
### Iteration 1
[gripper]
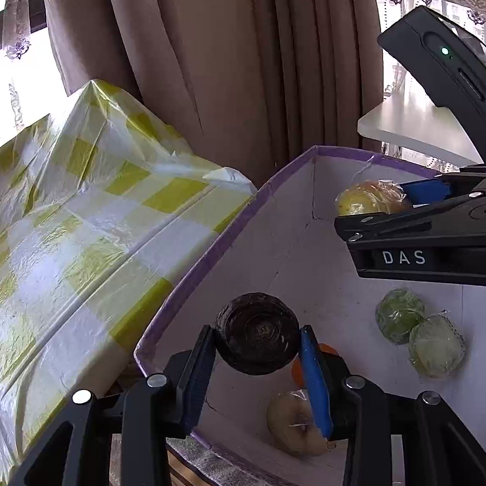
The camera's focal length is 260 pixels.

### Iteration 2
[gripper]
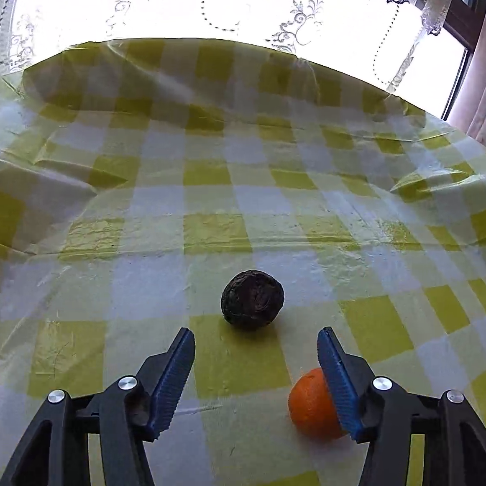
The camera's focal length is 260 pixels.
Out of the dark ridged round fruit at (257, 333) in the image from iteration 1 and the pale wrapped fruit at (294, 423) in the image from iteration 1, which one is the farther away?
pale wrapped fruit
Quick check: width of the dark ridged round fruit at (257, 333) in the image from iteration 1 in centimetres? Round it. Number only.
4
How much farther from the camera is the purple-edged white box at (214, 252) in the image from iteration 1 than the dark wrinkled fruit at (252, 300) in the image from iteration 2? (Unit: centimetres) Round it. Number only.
3
